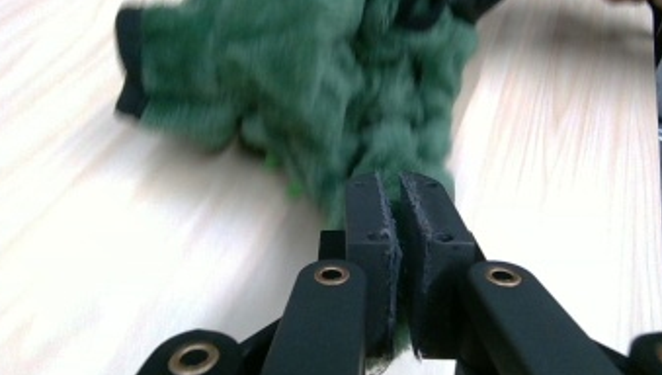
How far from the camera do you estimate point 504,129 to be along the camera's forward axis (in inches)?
10.06

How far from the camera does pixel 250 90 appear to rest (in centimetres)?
18.4

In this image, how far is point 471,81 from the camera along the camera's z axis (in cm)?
27.7

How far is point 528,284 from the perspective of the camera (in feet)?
0.231

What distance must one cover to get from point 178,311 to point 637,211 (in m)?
0.246

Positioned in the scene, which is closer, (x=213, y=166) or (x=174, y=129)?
(x=174, y=129)

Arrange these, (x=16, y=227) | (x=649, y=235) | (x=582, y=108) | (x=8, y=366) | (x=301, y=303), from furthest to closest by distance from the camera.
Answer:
1. (x=582, y=108)
2. (x=649, y=235)
3. (x=16, y=227)
4. (x=8, y=366)
5. (x=301, y=303)

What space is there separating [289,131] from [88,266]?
10.4 centimetres

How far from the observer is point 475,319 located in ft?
0.225

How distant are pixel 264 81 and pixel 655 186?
23.5 cm

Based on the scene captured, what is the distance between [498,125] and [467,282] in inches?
8.17

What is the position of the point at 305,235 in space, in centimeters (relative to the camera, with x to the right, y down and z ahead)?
(-1.2, 2.3, 20.5)

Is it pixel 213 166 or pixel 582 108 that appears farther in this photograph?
pixel 582 108

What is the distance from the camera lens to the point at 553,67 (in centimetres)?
29.3

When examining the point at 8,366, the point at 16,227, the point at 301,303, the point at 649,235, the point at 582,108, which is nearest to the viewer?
the point at 301,303

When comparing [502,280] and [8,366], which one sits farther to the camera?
[8,366]

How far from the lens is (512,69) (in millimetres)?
288

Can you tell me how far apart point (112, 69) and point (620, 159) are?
0.310m

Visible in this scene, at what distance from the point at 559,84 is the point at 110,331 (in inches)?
11.75

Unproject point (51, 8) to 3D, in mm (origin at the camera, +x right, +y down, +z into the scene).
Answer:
(-177, -114, 275)

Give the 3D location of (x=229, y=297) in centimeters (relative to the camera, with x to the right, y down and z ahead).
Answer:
(-4.3, 4.7, 18.5)

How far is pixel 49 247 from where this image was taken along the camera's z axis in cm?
19.1

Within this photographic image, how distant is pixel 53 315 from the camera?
0.577ft
